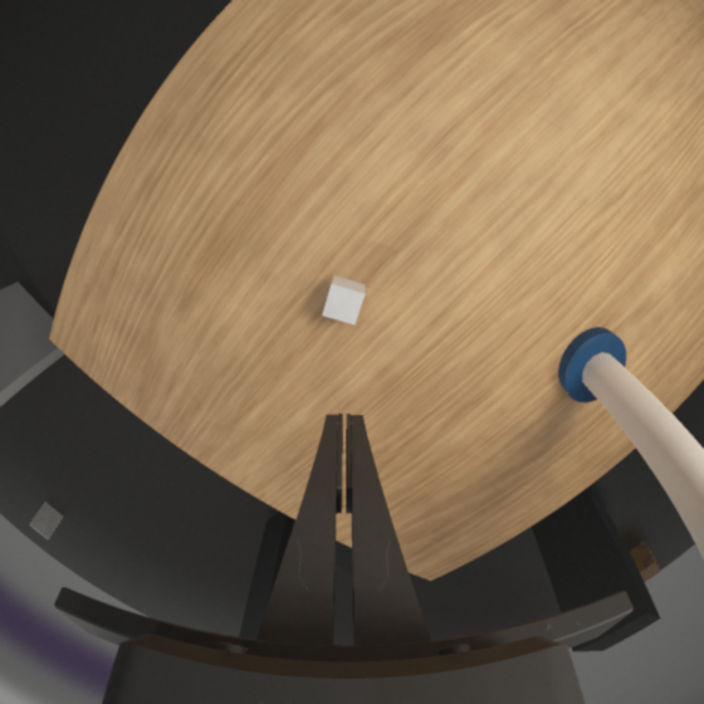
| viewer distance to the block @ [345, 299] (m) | 0.293 |
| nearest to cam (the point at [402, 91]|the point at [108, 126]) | point at [402, 91] |
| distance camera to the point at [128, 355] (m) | 0.359 |
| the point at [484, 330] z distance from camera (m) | 0.332 |
